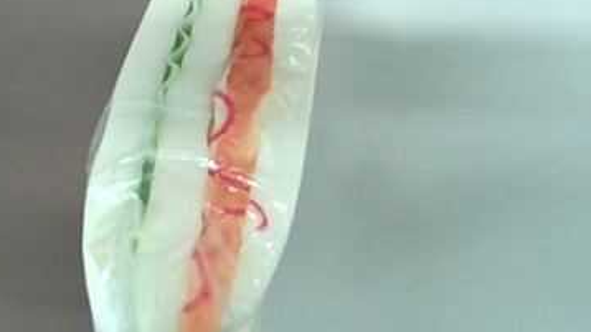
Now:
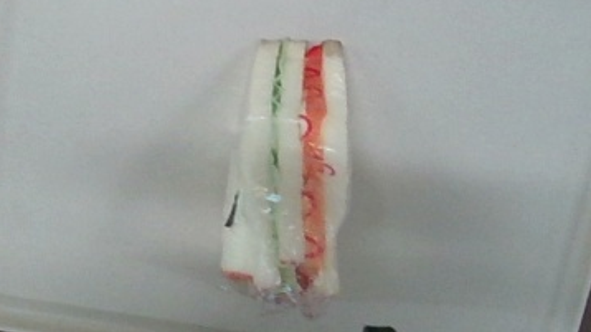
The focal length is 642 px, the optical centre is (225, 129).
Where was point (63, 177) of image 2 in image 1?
[340, 247]
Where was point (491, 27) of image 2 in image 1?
out of view
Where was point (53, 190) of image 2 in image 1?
[327, 265]
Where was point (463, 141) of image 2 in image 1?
out of view
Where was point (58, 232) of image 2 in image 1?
[335, 315]
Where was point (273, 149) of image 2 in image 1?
moved
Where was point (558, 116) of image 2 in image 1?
out of view
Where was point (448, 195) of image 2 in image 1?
out of view
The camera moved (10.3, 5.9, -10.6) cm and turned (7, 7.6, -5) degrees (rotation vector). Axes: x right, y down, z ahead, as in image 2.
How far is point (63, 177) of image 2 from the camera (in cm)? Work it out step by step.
Match in image 1: (340, 247)
Lens distortion: small
Without the rotation = (340, 247) rotated by (-7, -7.6, 5) degrees = (242, 334)
Parallax in x = 242 - 63 = 179 px
Pixels from centre = 242 - 225 = 17 px
Depth = (focal length * move right - pixels from centre * move ahead) / parallax = (642 * 10.3 - 17 * (-10.6)) / 179 = (6612.6 - (-180.2)) / 179 = 6792.8 / 179 = 37.9 cm
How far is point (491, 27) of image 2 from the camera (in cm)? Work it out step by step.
Match in image 1: out of view, so can't triangulate
Depth ~ 35.7 cm
